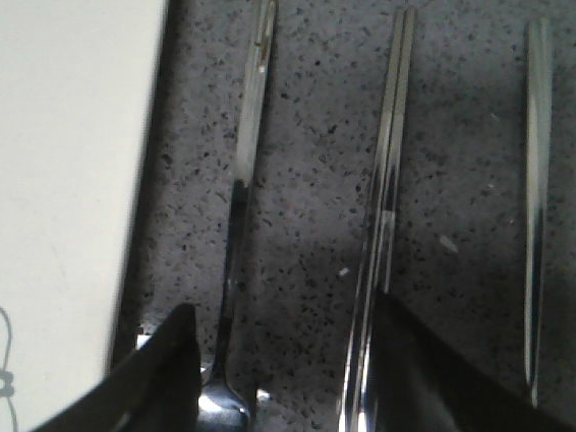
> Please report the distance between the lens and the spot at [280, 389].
177 mm
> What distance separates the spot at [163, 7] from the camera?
176 mm
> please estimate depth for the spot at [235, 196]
179 mm
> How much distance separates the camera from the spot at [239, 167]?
179 mm
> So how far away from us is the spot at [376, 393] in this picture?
103 mm
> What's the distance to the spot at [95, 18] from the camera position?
186 mm
